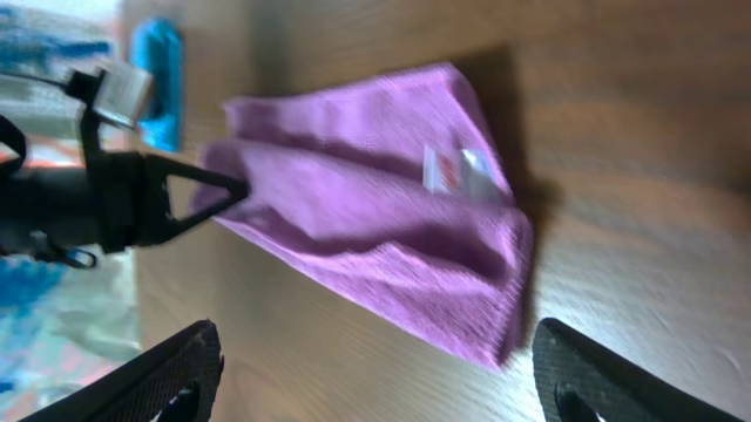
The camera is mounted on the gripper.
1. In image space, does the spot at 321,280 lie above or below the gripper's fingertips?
Above.
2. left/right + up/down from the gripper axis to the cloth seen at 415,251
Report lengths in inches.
Right 0.8 inches; down 1.0 inches.
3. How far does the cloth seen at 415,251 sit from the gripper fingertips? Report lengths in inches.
3.8 inches.
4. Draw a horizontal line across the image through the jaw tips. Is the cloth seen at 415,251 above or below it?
Above.
